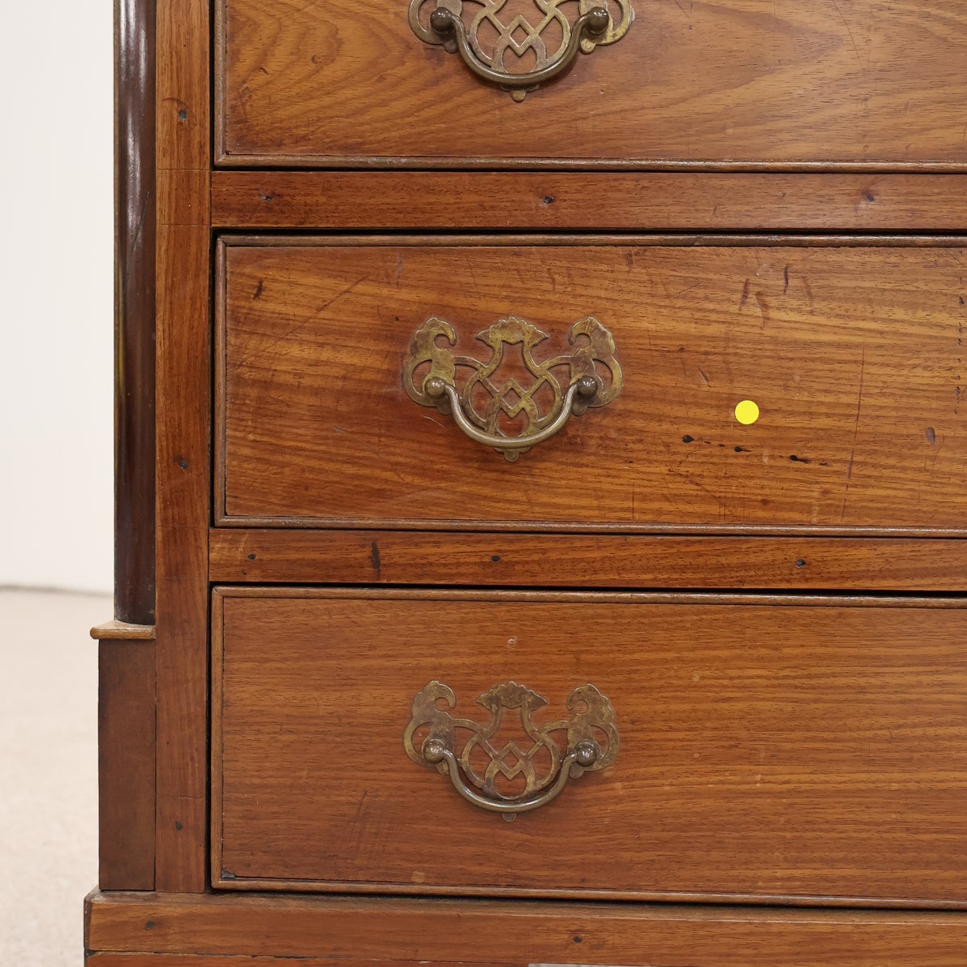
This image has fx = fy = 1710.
the decorative brass hardware seen at 518,23 z-depth (centimetres) = 83.3
